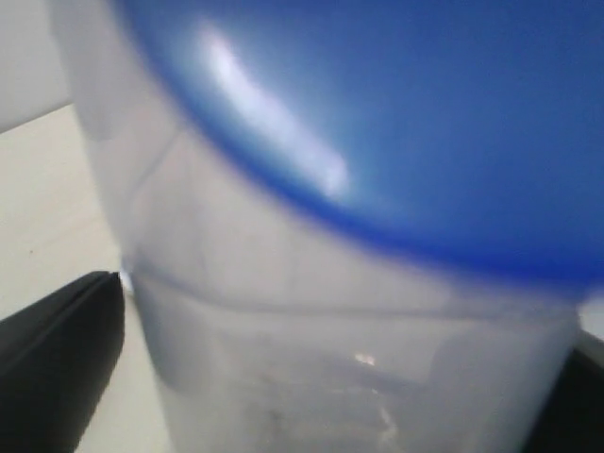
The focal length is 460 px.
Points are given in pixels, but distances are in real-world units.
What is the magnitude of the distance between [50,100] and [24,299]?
276 mm

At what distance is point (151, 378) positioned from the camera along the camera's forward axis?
0.630ft

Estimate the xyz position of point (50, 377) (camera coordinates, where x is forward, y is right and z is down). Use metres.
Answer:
(0.088, -0.047, 0.032)

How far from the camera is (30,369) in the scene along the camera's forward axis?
0.081m

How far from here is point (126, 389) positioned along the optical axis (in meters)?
0.186

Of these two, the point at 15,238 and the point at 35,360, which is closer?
the point at 35,360

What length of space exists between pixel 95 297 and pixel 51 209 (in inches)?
9.08

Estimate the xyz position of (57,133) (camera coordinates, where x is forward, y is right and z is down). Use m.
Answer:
(0.406, -0.211, -0.062)

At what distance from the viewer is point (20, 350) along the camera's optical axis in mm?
78

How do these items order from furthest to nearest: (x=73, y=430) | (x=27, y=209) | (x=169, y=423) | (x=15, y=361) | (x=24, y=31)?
(x=24, y=31)
(x=27, y=209)
(x=169, y=423)
(x=73, y=430)
(x=15, y=361)

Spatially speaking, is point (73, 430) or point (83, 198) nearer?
point (73, 430)

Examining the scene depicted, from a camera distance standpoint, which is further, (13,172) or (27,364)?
(13,172)

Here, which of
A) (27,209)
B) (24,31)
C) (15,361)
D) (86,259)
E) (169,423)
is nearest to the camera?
(15,361)

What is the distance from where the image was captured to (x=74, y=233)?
0.278 metres

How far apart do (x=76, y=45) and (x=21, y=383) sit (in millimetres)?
417

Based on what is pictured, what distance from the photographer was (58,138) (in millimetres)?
398

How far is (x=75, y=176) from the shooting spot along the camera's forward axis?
1.115 feet

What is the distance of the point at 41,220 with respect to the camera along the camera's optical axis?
0.291 meters

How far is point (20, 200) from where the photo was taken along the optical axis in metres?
0.311

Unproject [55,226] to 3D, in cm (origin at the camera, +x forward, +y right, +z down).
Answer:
(28.5, -14.9, 1.3)

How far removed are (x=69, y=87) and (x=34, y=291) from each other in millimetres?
277

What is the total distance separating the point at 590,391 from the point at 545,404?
1.5cm

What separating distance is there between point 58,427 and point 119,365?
11.1cm
